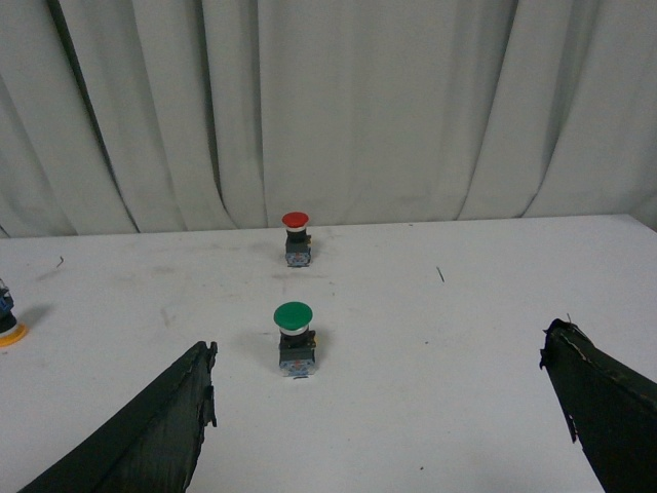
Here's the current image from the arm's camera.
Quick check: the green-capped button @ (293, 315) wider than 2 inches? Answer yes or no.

no

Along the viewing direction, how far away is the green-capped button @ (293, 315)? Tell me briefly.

Maybe 15.8 inches.

